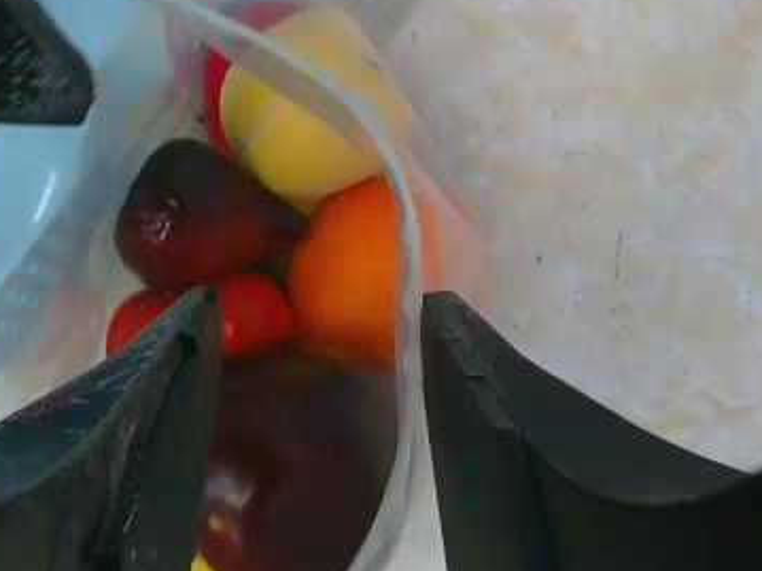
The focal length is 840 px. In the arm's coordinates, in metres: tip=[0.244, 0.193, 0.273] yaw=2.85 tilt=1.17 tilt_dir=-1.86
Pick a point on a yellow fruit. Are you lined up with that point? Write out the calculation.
Yellow fruit: at (289, 149)
Spot straight below the gripper: (331, 354)
Gap right in the picture ≈ -0.014 m
Gap up in the picture ≈ 0.065 m
Picture right, in the arm's axes = (cos(yaw), sin(yaw)) = (cos(2.85), sin(2.85)) = (-0.958, 0.287)
Picture up, in the arm's axes = (-sin(yaw), cos(yaw)) = (-0.287, -0.958)
Move = gap right × picture right + gap up × picture up = -0.014 × (-0.958, 0.287) + 0.065 × (-0.287, -0.958) = (-0.005, -0.066) m
Target = tip + move = (0.244, 0.193) + (-0.005, -0.066) = (0.239, 0.127) m
Distance to move = √((-0.005)² + (-0.066)²) = 0.066 m
Lined up (within 0.02 m)? 0.066 ≥ 0.02, so no
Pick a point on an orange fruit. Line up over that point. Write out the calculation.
Orange fruit: at (347, 266)
Spot straight below the gripper: (331, 354)
Gap right in the picture ≈ 0.005 m
Gap up in the picture ≈ 0.028 m
Picture right, in the arm's axes = (cos(yaw), sin(yaw)) = (cos(2.85), sin(2.85)) = (-0.958, 0.287)
Picture up, in the arm's axes = (-sin(yaw), cos(yaw)) = (-0.287, -0.958)
Move = gap right × picture right + gap up × picture up = 0.005 × (-0.958, 0.287) + 0.028 × (-0.287, -0.958) = (-0.013, -0.025) m
Target = tip + move = (0.244, 0.193) + (-0.013, -0.025) = (0.231, 0.168) m
Distance to move = √((-0.013)² + (-0.025)²) = 0.028 m
Lined up before the move (within 0.02 m)? 0.028 ≥ 0.02, so no
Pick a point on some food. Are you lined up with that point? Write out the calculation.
Food: at (304, 442)
Spot straight below the gripper: (331, 354)
Gap right in the picture ≈ -0.006 m
Gap up in the picture ≈ -0.026 m
Picture right, in the arm's axes = (cos(yaw), sin(yaw)) = (cos(2.85), sin(2.85)) = (-0.958, 0.287)
Picture up, in the arm's axes = (-sin(yaw), cos(yaw)) = (-0.287, -0.958)
Move = gap right × picture right + gap up × picture up = -0.006 × (-0.958, 0.287) + (-0.026) × (-0.287, -0.958) = (0.013, 0.023) m
Target = tip + move = (0.244, 0.193) + (0.013, 0.023) = (0.257, 0.216) m
Distance to move = √(0.013² + 0.023²) = 0.026 m
Lined up (within 0.02 m)? 0.026 ≥ 0.02, so no
